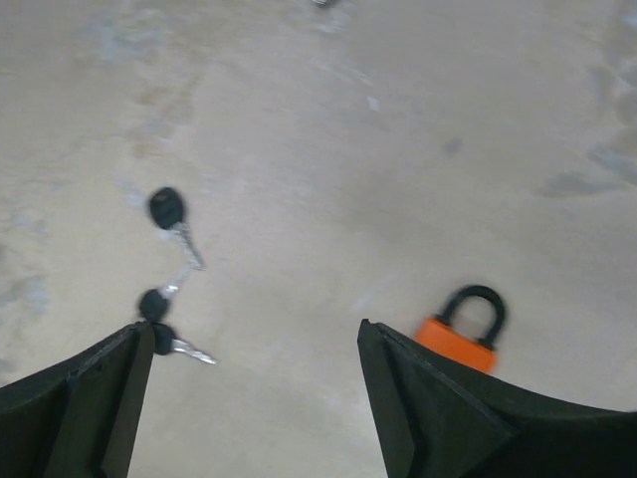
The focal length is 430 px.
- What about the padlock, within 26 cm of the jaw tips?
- Yes
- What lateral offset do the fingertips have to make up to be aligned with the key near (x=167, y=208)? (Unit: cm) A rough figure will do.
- 6 cm to the left
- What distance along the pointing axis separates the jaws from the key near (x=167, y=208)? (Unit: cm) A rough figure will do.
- About 14 cm
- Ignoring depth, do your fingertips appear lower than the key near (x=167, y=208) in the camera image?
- Yes
